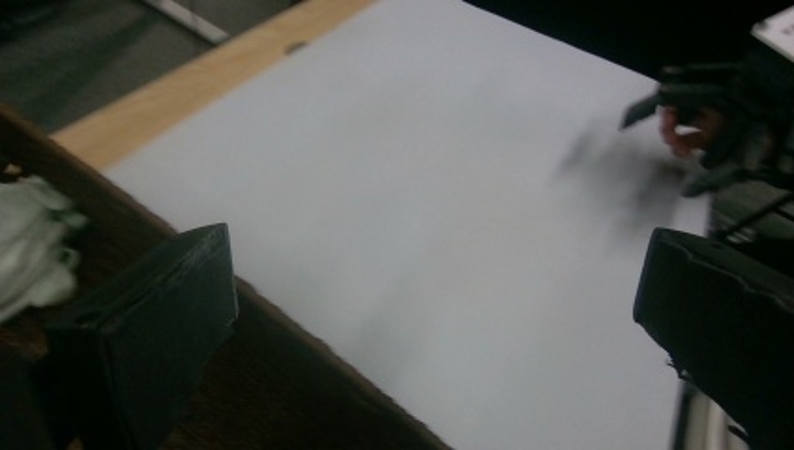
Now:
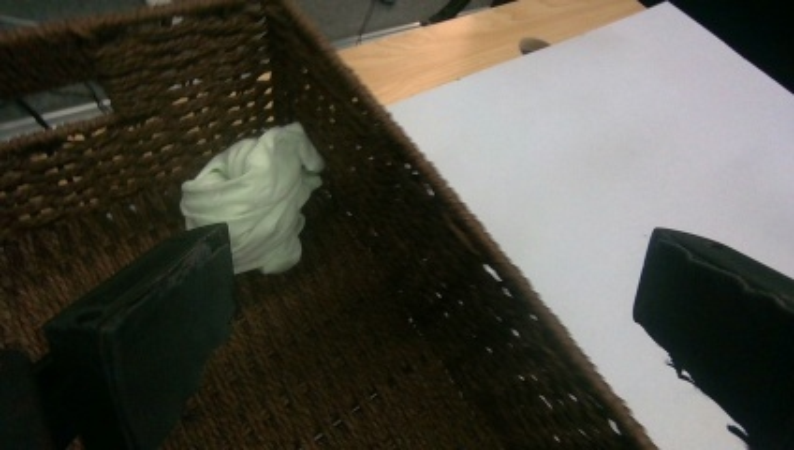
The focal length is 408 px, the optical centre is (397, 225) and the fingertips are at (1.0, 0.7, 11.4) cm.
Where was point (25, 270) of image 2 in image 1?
out of view
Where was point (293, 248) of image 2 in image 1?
[59, 277]
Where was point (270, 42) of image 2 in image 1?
out of view
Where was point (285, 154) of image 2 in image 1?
[16, 201]
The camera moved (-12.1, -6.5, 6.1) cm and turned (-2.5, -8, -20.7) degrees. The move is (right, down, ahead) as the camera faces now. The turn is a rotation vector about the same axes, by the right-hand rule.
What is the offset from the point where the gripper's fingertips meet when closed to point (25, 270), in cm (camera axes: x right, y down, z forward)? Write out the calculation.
Same point in image 1: out of view, so can't triangulate
Depth ≈ 22.3 cm
Right of the camera ≈ -20.6 cm
Down from the camera ≈ 2.5 cm
Offset = (right, down, depth) - fingertips = (-20.6, 2.5, 22.3) - (1.0, 0.7, 11.4) = (-21.6, 1.8, 10.9) cm
Between the fingers? no
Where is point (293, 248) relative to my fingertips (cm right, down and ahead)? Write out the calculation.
Same point in image 1: (59, 277)
Lens distortion: small
Without the rotation = (59, 277) rotated by (2.5, 8, 20.7) degrees = (150, 154)
Shift in x = 150 - 293 = -143 px
Pixels from centre = 150 - 397 = -247 px
Depth = (focal length × move right - pixels from centre × move ahead) / shift = (408 × (-12.1) - (-247) × 6.1) / (-143) = (-4936.8 - (-1506.7)) / (-143) = -3430.1 / (-143) = 24.0 cm
Right of the camera = (x - centre x) × depth / focal length = (293 - 397) × 24.0 / 408 = -6.1 cm
Down from the camera = (y - centre y) × depth / focal length = (248 - 225) × 24.0 / 408 = 1.4 cm
Offset = (right, down, depth) - fingertips = (-6.1, 1.4, 24.0) - (1.0, 0.7, 11.4) = (-7.1, 0.7, 12.6) cm
Between the fingers? no
